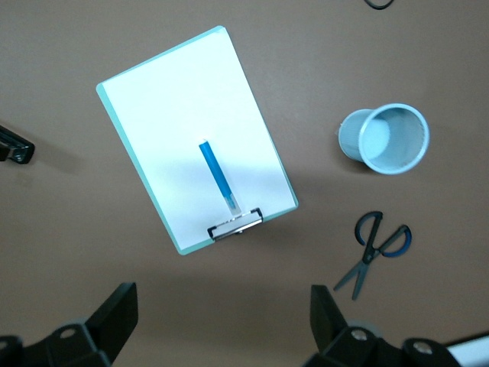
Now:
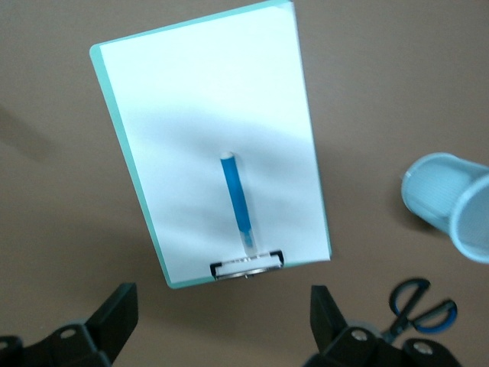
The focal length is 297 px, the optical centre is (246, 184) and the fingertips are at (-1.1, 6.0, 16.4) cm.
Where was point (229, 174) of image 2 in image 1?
[207, 155]
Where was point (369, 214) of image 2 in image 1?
[319, 166]
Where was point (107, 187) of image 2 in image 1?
[123, 184]
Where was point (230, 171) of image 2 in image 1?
[207, 153]
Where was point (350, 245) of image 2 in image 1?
[310, 194]
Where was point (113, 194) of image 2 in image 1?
[128, 189]
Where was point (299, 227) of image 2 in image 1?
[268, 186]
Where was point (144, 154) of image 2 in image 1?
[145, 155]
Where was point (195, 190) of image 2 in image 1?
[185, 172]
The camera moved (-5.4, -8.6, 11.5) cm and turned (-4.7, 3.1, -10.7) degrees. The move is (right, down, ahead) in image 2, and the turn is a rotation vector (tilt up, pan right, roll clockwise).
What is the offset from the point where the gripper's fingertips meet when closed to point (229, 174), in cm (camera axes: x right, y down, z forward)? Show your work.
Match in image 1: (207, 155)
Lens distortion: small
With the camera's turn undone = (207, 155) rotated by (4.7, -3.1, 10.7) degrees = (199, 122)
Parallax in y = 122 − 174 = -52 px
Pixels from centre = 122 − 184 = -62 px
Depth = (focal length × move down − pixels from centre × move ahead) / parallax = (297 × (-8.6) − (-62) × 11.5) / (-52) = (-2554.2 − (-713)) / (-52) = -1841.2 / (-52) = 35.4 cm
Right of the camera = (x − centre x) × depth / focal length = (229 − 246) × 35.4 / 297 = -2.0 cm
Down from the camera = (y − centre y) × depth / focal length = (174 − 184) × 35.4 / 297 = -1.2 cm
From the fingertips = (right, down, depth) − fingertips = (-2.0, -1.2, 35.4) − (-1.1, 6.0, 16.4) = (-0.9, -7.2, 19.0) cm
Would the fingertips close on that exact spot? no
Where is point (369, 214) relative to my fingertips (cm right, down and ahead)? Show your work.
Match in image 1: (319, 166)
Lens distortion: small
With the camera's turn undone = (319, 166) rotated by (4.7, -3.1, 10.7) degrees = (307, 154)
Parallax in x = 307 − 369 = -62 px
Pixels from centre = 307 − 246 = 61 px
Depth = (focal length × move right − pixels from centre × move ahead) / parallax = (297 × (-5.4) − 61 × 11.5) / (-62) = (-1603.8 − 701.5) / (-62) = -2305.3 / (-62) = 37.2 cm
Right of the camera = (x − centre x) × depth / focal length = (369 − 246) × 37.2 / 297 = 15.4 cm
Down from the camera = (y − centre y) × depth / focal length = (214 − 184) × 37.2 / 297 = 3.8 cm
From the fingertips = (right, down, depth) − fingertips = (15.4, 3.8, 37.2) − (-1.1, 6.0, 16.4) = (16.5, -2.2, 20.8) cm
Would the fingertips close on that exact spot? no
